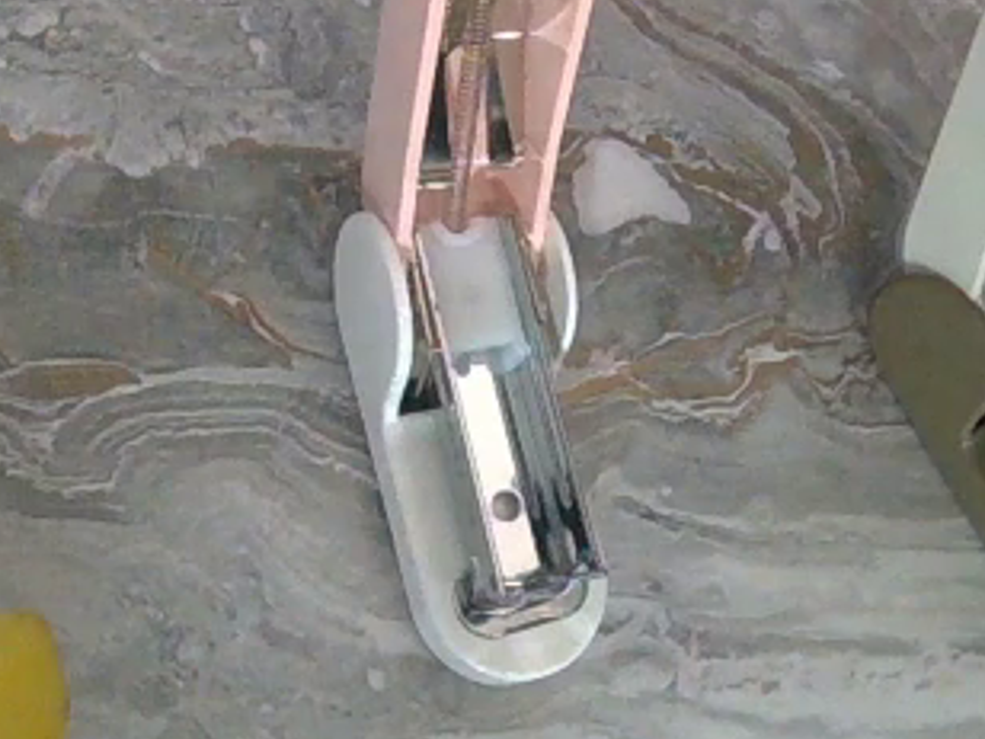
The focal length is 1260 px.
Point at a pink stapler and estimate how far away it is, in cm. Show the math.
Location: (455, 292)
Endpoints: (340, 243), (564, 245)
Apparent size = √((564 − 340)² + (245 − 243)²) = 224 px
True size ≈ 3.1 cm
Distance = focal length × true size / apparent size = 1260 × 3.1 / 224 = 17.4 cm
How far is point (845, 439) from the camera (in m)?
0.21
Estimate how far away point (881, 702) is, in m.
0.19
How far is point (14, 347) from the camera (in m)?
0.17
